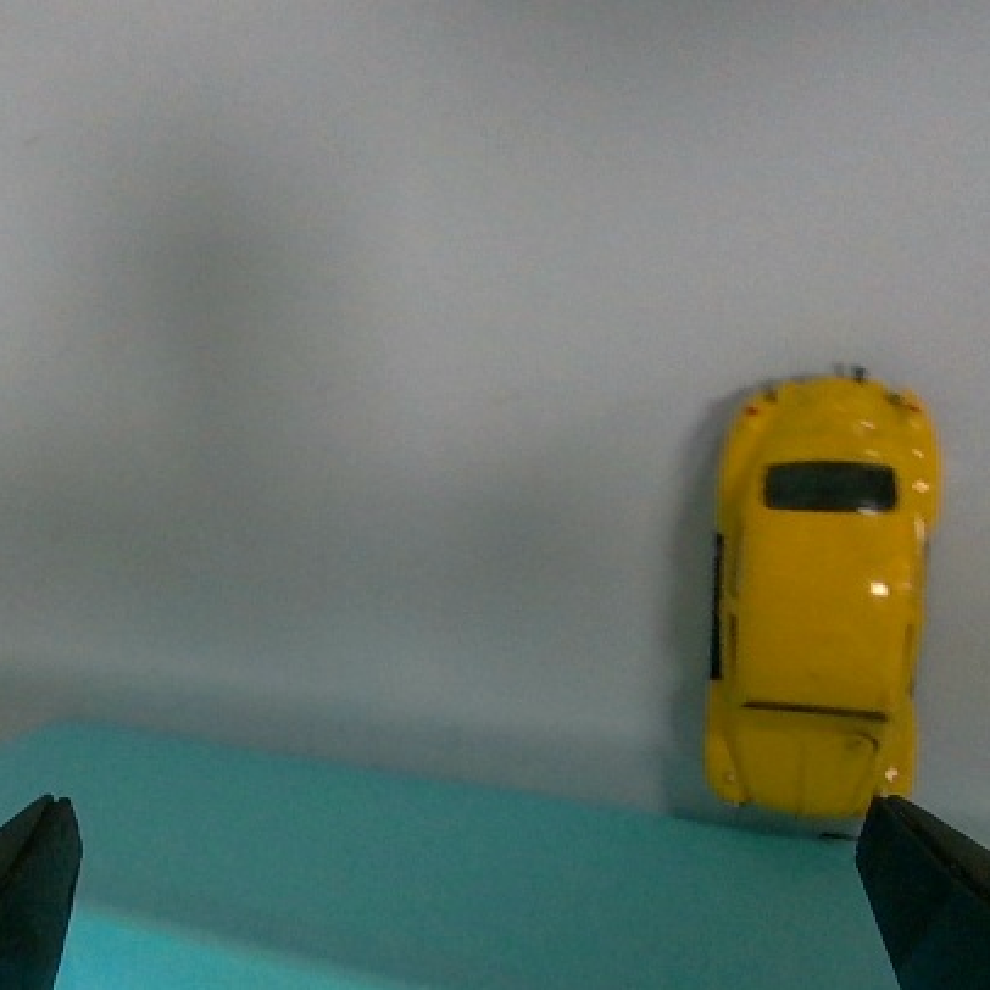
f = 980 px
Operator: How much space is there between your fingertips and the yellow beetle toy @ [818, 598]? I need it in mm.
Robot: 130 millimeters
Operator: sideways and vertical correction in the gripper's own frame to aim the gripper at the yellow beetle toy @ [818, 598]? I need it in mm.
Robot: right by 84 millimeters and down by 30 millimeters
